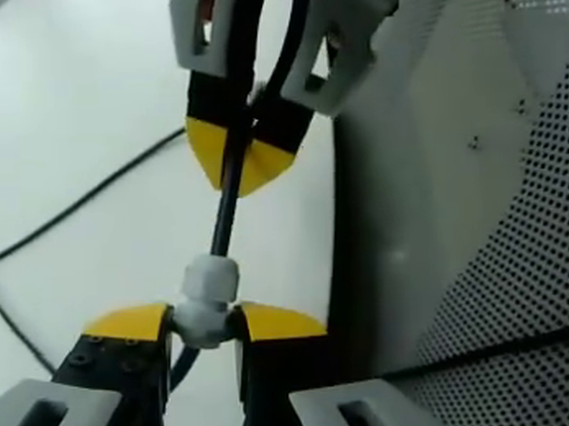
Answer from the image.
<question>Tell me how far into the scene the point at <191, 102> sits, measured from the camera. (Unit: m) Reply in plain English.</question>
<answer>The point at <191, 102> has a depth from the camera of 0.139 m.</answer>
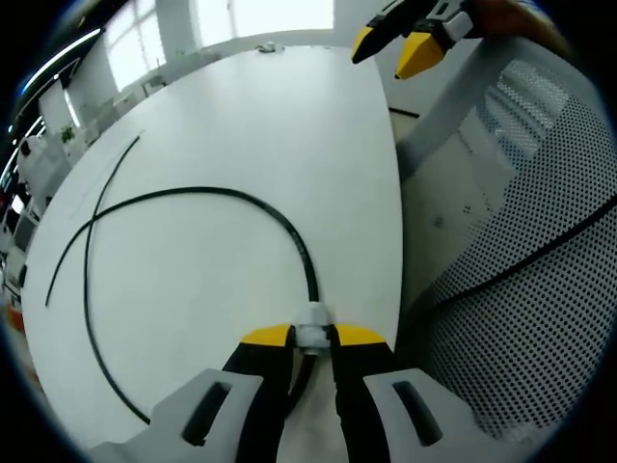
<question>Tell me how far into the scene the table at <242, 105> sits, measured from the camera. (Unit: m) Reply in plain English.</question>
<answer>The table at <242, 105> has a depth from the camera of 0.322 m.</answer>
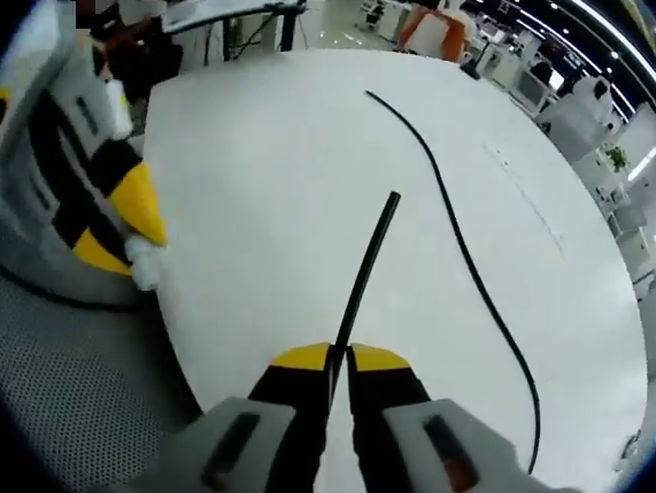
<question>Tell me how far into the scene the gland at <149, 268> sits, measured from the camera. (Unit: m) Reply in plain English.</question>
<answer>The gland at <149, 268> has a depth from the camera of 0.107 m.</answer>
